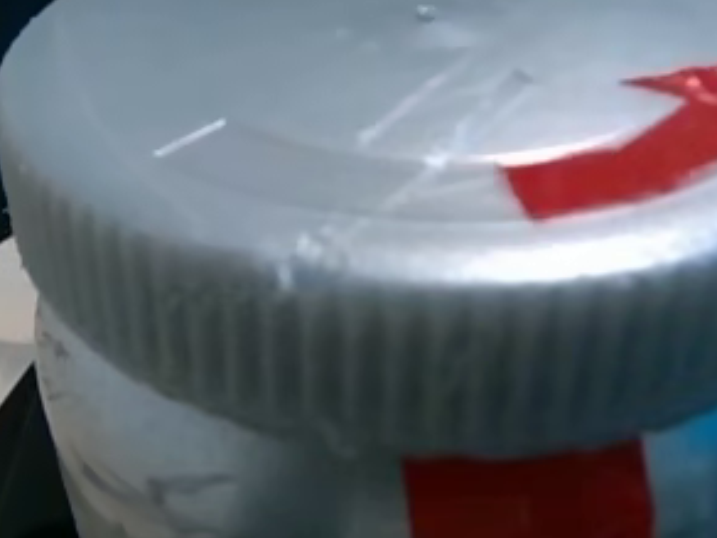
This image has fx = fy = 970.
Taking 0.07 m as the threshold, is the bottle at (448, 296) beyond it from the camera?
no

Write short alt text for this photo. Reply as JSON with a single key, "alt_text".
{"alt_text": "Close-up of a scuffed grey ridged lid with a red arrow, on a container with a red mark below it"}

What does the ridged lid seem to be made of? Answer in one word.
Plastic

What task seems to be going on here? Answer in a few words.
Possibly handling a lidded container

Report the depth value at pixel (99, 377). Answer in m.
roughly 0.064 m

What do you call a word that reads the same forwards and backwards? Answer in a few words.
A palindrome

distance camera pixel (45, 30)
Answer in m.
roughly 0.072 m

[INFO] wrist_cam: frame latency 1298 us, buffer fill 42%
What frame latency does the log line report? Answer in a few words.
1298 us

